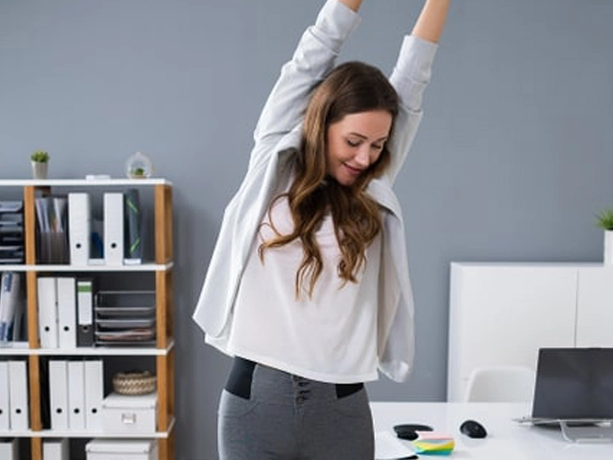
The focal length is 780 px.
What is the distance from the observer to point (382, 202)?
5.70 ft

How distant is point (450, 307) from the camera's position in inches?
160

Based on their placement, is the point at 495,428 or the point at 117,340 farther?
the point at 117,340

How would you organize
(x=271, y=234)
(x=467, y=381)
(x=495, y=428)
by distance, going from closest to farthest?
1. (x=271, y=234)
2. (x=495, y=428)
3. (x=467, y=381)

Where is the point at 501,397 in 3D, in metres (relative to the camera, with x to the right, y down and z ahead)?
(0.84, 0.72, 3.33)

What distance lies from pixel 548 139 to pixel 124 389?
2540mm

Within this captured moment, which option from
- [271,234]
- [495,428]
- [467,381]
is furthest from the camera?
[467,381]

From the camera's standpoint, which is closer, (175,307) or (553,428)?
(553,428)

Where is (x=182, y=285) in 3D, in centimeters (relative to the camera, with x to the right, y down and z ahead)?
(-66, 29, 410)

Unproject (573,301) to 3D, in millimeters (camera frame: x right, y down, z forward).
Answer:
(1282, 344, 3752)

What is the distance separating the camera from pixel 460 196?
4.11 metres

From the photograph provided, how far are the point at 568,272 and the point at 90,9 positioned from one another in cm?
274

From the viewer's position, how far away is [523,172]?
410 centimetres

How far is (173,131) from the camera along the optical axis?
4065 mm

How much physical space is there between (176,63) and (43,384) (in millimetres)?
1801

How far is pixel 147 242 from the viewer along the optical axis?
3988 mm

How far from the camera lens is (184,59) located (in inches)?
159

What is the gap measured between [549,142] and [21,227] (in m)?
2.71

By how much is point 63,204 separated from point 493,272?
2116 mm

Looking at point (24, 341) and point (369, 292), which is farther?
point (24, 341)

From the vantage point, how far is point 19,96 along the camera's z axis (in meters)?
4.05

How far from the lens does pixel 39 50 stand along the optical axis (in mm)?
4036

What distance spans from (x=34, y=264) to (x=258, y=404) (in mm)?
2416
